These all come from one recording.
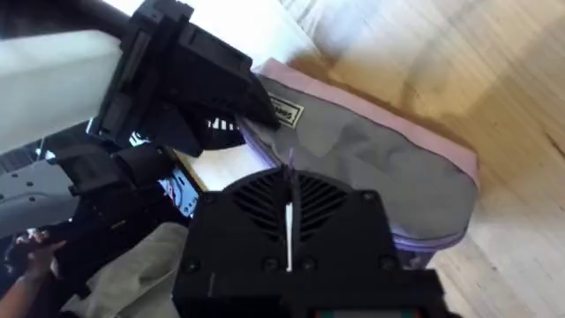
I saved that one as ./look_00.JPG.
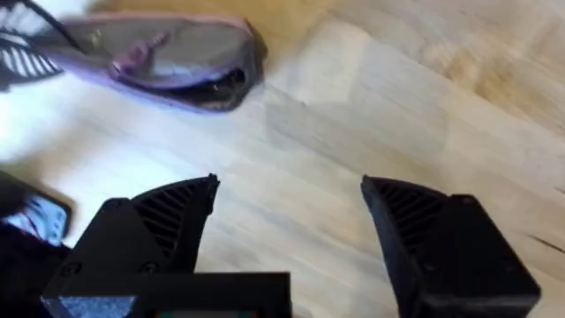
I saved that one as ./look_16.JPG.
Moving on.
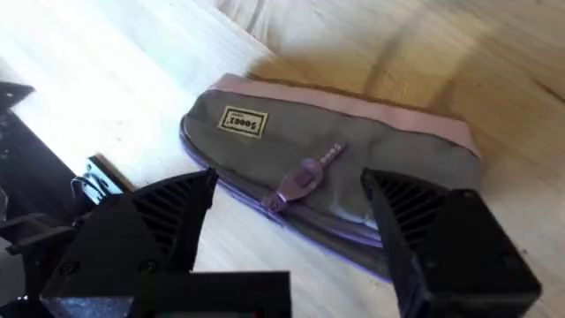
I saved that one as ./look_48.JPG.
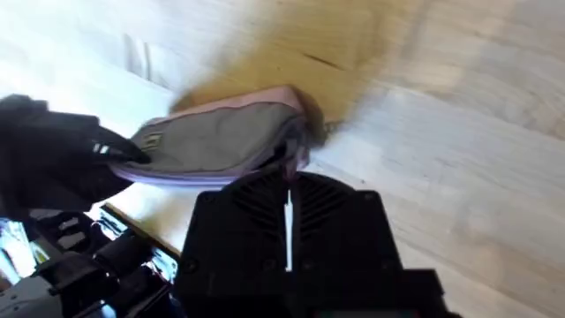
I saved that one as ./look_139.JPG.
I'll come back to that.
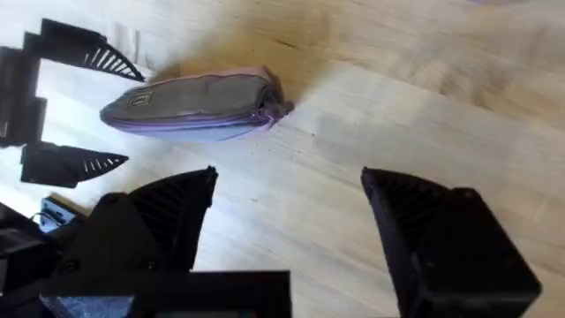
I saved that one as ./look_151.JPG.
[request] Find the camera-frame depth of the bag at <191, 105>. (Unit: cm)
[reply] 36.7
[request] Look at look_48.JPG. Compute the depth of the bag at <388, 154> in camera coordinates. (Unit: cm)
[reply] 21.7
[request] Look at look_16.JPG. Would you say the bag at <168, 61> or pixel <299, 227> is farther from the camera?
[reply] pixel <299, 227>
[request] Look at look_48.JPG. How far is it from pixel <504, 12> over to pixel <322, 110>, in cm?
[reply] 12.6
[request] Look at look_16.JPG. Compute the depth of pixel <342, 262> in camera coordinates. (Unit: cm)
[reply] 42.8
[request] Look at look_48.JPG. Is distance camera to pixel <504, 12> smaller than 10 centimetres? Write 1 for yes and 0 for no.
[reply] 0
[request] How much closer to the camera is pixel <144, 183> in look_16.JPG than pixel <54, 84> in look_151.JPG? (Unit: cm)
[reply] 9.6
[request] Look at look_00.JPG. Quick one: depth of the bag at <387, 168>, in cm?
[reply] 24.1
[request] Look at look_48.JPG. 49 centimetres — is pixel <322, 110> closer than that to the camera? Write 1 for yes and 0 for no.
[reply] 1
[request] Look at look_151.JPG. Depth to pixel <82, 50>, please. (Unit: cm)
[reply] 34.0
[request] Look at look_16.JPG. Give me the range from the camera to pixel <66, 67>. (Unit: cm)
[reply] 28.3
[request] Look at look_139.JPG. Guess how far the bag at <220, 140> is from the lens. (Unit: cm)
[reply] 29.0
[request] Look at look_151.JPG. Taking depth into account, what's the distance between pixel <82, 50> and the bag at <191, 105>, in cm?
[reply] 12.3
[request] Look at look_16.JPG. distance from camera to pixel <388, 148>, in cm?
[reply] 36.5
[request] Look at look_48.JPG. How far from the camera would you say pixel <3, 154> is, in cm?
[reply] 56.5
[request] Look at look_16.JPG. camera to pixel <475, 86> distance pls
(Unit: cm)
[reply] 32.8
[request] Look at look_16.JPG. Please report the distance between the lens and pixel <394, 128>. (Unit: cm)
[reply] 35.6
